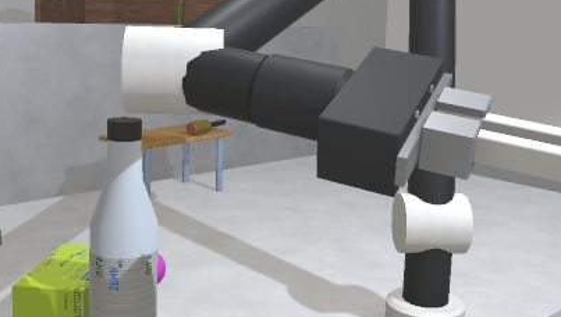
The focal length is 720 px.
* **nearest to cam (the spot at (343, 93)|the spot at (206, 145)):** The spot at (343, 93).
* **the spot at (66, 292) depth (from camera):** 0.65 m.
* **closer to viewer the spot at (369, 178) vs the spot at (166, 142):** The spot at (369, 178).
